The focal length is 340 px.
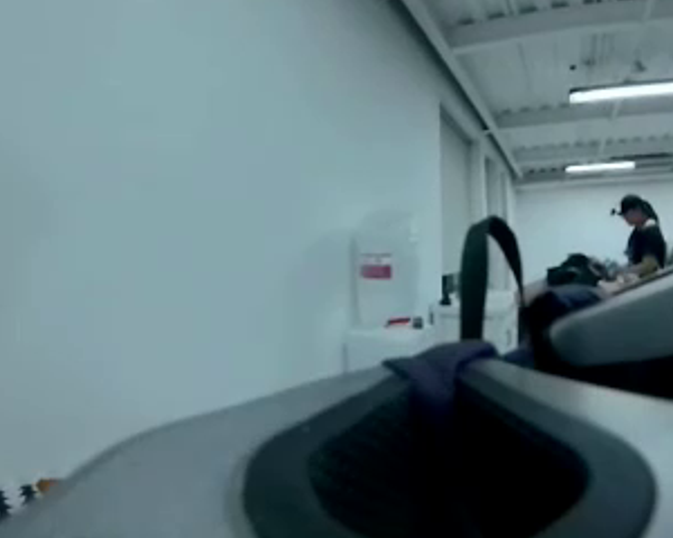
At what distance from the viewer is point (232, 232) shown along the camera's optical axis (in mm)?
1199

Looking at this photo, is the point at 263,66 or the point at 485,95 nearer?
the point at 263,66

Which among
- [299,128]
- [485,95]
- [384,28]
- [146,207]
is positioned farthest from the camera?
[485,95]

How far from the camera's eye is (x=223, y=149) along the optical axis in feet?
3.740

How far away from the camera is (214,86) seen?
1.073 meters

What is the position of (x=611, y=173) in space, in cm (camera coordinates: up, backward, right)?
(123.5, -367.7, 389.0)

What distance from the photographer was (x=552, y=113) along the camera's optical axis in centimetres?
322.4

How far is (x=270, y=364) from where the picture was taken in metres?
1.345

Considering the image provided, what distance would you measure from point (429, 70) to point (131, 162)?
2618mm

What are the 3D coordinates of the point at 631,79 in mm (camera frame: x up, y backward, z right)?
(1969, -2381, 3150)

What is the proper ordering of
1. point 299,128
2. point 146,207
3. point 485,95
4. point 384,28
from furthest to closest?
1. point 485,95
2. point 384,28
3. point 299,128
4. point 146,207

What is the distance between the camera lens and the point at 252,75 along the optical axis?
3.904 feet

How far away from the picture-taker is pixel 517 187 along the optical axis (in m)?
4.477

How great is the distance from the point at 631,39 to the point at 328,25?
109.50 inches

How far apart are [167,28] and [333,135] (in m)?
0.895

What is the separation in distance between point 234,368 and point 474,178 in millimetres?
3578

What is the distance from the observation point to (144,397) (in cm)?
96.6

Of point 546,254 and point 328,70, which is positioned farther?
point 546,254

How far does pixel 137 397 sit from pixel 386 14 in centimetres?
254.9

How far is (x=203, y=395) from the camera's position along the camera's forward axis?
44.08 inches

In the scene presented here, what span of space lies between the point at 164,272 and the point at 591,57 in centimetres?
376.4

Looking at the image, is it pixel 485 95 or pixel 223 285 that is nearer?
pixel 223 285

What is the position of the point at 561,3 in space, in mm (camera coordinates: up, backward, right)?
(2074, -1739, 1713)
